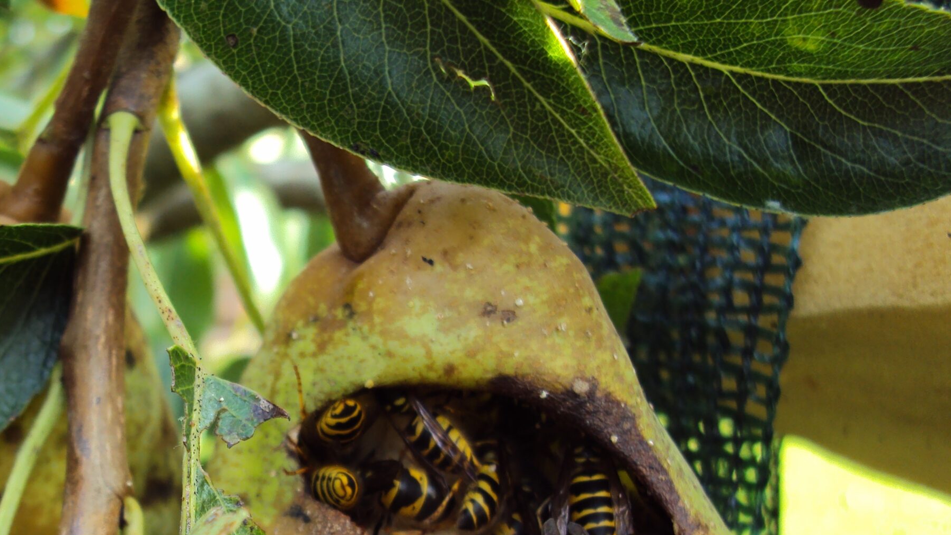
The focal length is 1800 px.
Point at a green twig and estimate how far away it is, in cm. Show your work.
Position in the image: (164, 307)
Opposite edges: (111, 115), (193, 523)
Size in the image = √((193 − 111)² + (523 − 115)²) = 416 px
Real size ≈ 4.0 cm
Depth = focal length × real size ÷ size in the image = 1800 × 4.0 ÷ 416 = 17.3 cm
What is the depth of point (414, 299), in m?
0.171
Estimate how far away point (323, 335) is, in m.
0.175
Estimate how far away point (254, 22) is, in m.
0.159
